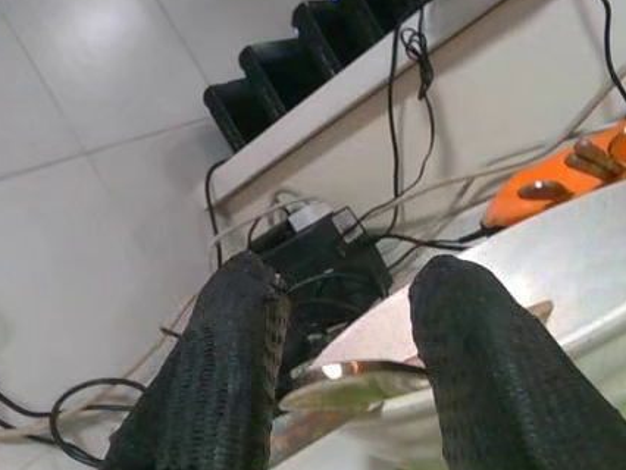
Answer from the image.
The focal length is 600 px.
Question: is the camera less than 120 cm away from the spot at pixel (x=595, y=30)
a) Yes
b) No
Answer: a) Yes

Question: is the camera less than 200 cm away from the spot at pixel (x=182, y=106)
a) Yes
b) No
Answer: a) Yes

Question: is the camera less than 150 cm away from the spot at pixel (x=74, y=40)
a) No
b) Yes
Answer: b) Yes

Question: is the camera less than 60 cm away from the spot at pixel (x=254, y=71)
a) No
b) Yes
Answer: a) No

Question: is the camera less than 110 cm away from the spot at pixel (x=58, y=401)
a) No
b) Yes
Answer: b) Yes

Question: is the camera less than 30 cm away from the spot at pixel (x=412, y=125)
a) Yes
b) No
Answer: b) No

